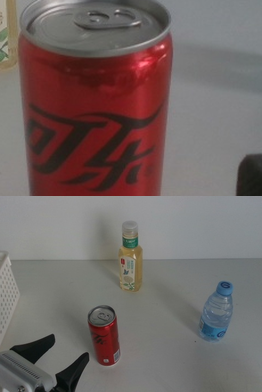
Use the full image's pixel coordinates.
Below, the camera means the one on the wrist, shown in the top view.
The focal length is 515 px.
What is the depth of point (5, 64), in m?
0.458
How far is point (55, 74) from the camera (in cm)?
16.8
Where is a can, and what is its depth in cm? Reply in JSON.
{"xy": [95, 130], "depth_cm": 17.4}
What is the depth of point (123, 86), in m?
0.167
